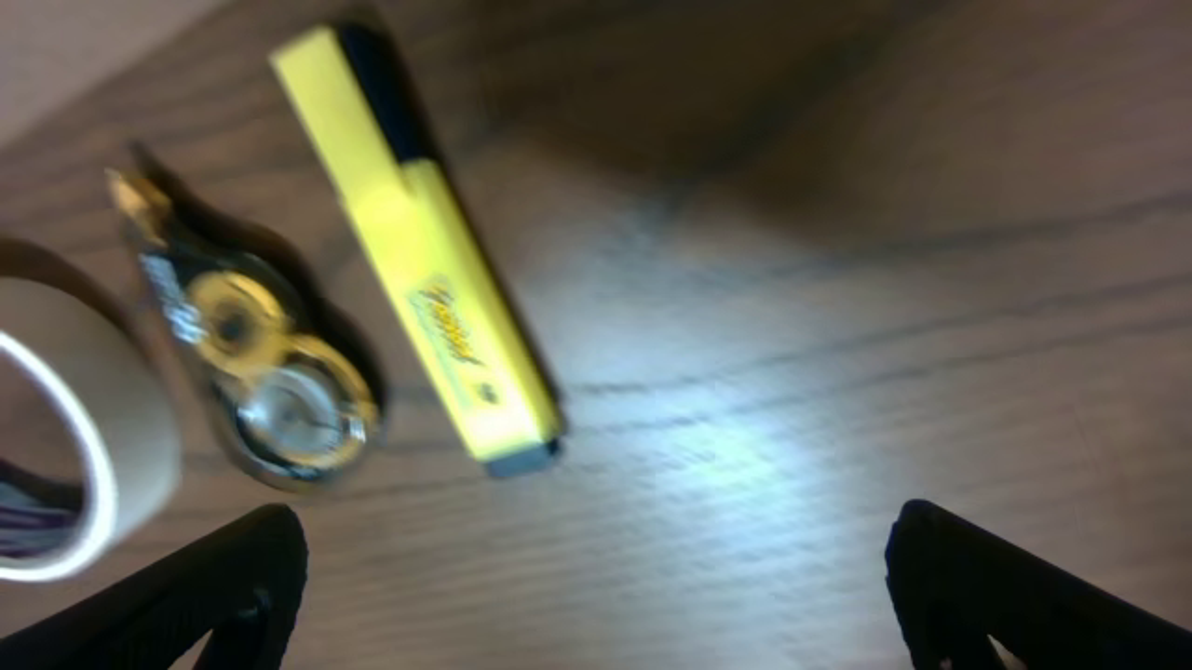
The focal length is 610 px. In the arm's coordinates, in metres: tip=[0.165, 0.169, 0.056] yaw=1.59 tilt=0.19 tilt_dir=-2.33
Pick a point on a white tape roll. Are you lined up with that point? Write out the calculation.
White tape roll: at (77, 354)
Going straight down, the gripper lands at: (627, 383)
Offset right in the image ~ -0.153 m
Offset up in the image ~ 0.005 m
Image right, in the arm's axes = (cos(yaw), sin(yaw)) = (cos(1.59), sin(1.59)) = (-0.019, 1.000)
Image up, in the arm's axes = (-sin(yaw), cos(yaw)) = (-1.000, -0.019)
Move = offset right * image right + offset up * image up = -0.153 * (-0.019, 1.000) + 0.005 * (-1.000, -0.019) = (-0.002, -0.153) m
New position = tip + move = (0.165, 0.169) + (-0.002, -0.153) = (0.163, 0.016) m
Length of the move = sqrt((-0.002)**2 + (-0.153)**2) = 0.153 m
Lined up (within 0.02 m)? 0.153 >= 0.02, so no
